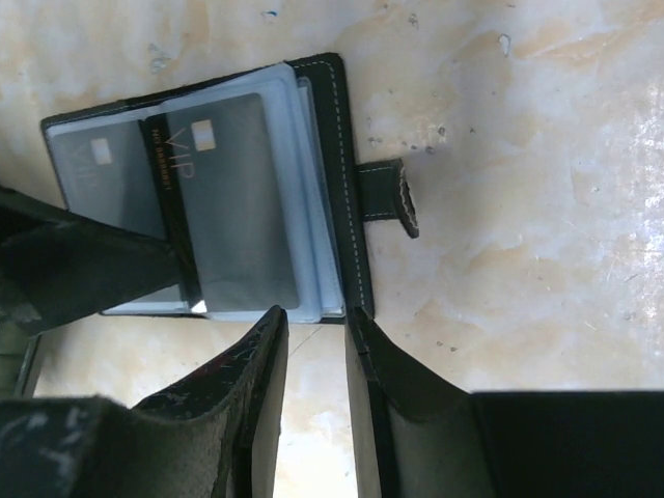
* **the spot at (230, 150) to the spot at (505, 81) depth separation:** 34 mm.
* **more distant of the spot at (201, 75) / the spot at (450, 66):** The spot at (201, 75).
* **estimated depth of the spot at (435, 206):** 162 mm.
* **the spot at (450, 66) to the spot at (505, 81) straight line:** 18 mm.
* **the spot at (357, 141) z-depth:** 166 mm.
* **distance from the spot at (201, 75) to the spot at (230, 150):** 37 mm.
